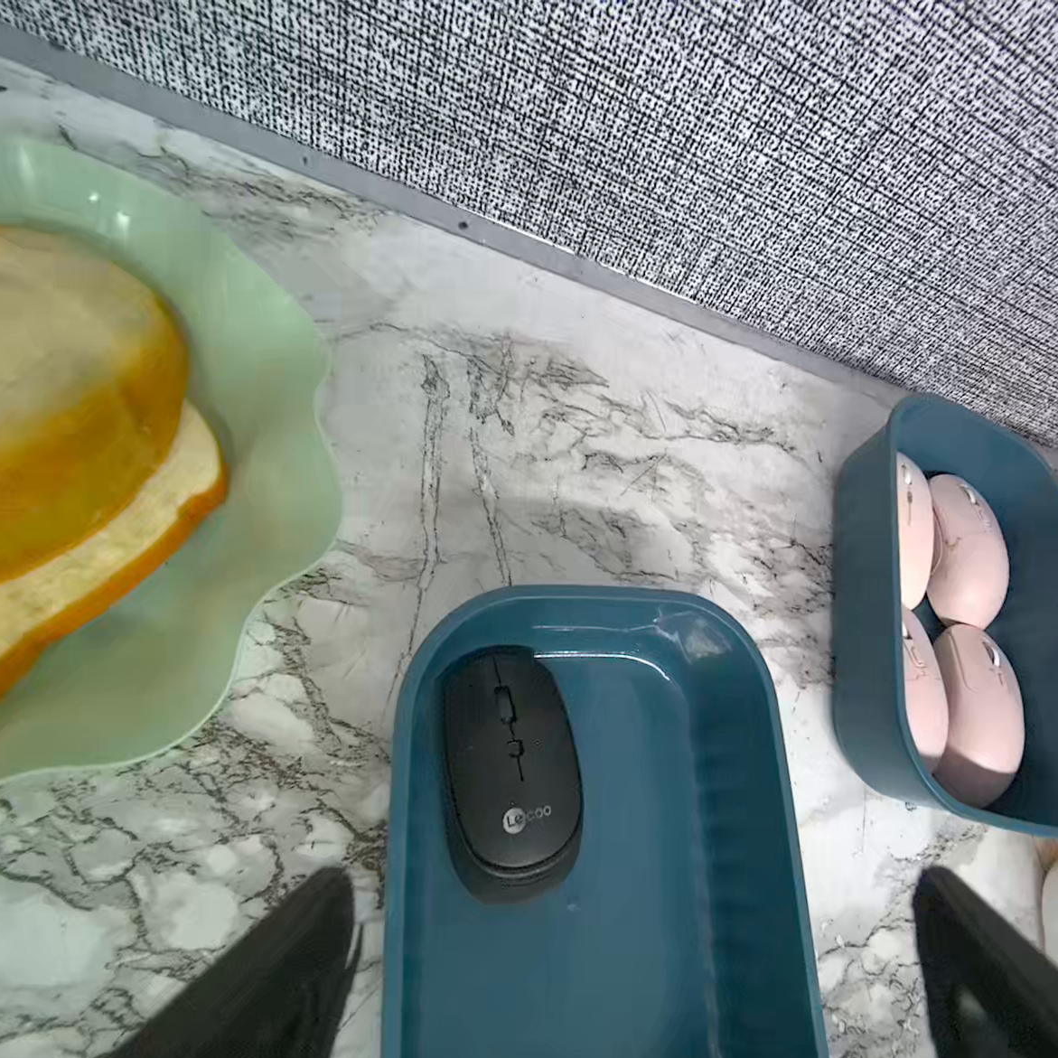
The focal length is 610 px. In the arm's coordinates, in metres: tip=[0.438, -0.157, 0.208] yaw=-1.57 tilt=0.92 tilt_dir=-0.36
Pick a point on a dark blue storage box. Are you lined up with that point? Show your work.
Dark blue storage box: at (647, 973)
Spot straight below the gripper: (439, 839)
Offset right in the picture ≈ 0.098 m
Offset up in the picture ≈ -0.054 m
Picture right, in the arm's axes = (cos(yaw), sin(yaw)) = (cos(-1.57), sin(-1.57)) = (0.001, -1.000)
Picture up, in the arm's axes = (-sin(yaw), cos(yaw)) = (1.000, 0.001)
Move = offset right · picture right + offset up · picture up = 0.098 · (0.001, -1.000) + (-0.054) · (1.000, 0.001) = (-0.054, -0.098) m
Target = tip + move = (0.438, -0.157) + (-0.054, -0.098) = (0.384, -0.255) m
Distance to move = √((-0.054)² + (-0.098)²) = 0.112 m
Lined up (within 0.02 m)? 0.112 ≥ 0.02, so no
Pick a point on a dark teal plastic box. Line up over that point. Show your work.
Dark teal plastic box: at (1057, 796)
Spot straight below the gripper: (439, 839)
Offset right in the picture ≈ 0.336 m
Offset up in the picture ≈ 0.015 m
Picture right, in the arm's axes = (cos(yaw), sin(yaw)) = (cos(-1.57), sin(-1.57)) = (0.001, -1.000)
Picture up, in the arm's axes = (-sin(yaw), cos(yaw)) = (1.000, 0.001)
Move = offset right · picture right + offset up · picture up = 0.336 · (0.001, -1.000) + 0.015 · (1.000, 0.001) = (0.015, -0.336) m
Target = tip + move = (0.438, -0.157) + (0.015, -0.336) = (0.453, -0.493) m
Distance to move = √(0.015² + (-0.336)²) = 0.336 m
Lined up before the move (within 0.02 m)? 0.336 ≥ 0.02, so no
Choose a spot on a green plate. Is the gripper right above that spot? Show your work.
Green plate: at (147, 687)
Spot straight below the gripper: (439, 839)
Offset right in the picture ≈ -0.106 m
Offset up in the picture ≈ 0.047 m
Picture right, in the arm's axes = (cos(yaw), sin(yaw)) = (cos(-1.57), sin(-1.57)) = (0.001, -1.000)
Picture up, in the arm's axes = (-sin(yaw), cos(yaw)) = (1.000, 0.001)
Move = offset right · picture right + offset up · picture up = -0.106 · (0.001, -1.000) + 0.047 · (1.000, 0.001) = (0.047, 0.106) m
Target = tip + move = (0.438, -0.157) + (0.047, 0.106) = (0.485, -0.051) m
Distance to move = √(0.047² + 0.106²) = 0.116 m
Lined up (within 0.02 m)? 0.116 ≥ 0.02, so no
